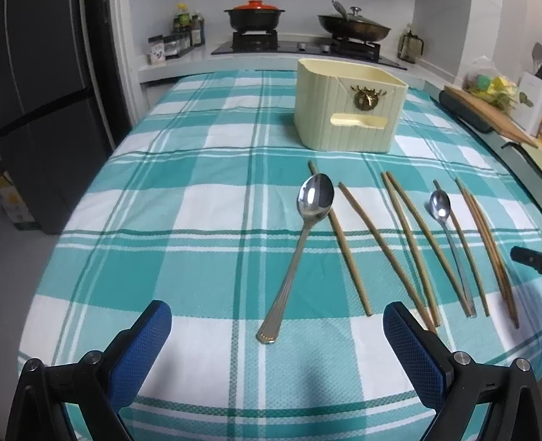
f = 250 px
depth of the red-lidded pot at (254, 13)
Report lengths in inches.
It's roughly 28.9 inches from the lens.
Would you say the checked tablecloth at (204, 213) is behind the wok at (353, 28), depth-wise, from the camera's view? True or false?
false
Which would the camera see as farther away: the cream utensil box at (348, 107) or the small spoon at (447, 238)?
The cream utensil box is more distant.
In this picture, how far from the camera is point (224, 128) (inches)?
Roughly 16.9 inches.
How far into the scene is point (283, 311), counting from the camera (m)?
Close to 0.201 meters.
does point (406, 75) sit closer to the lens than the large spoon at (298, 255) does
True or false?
false
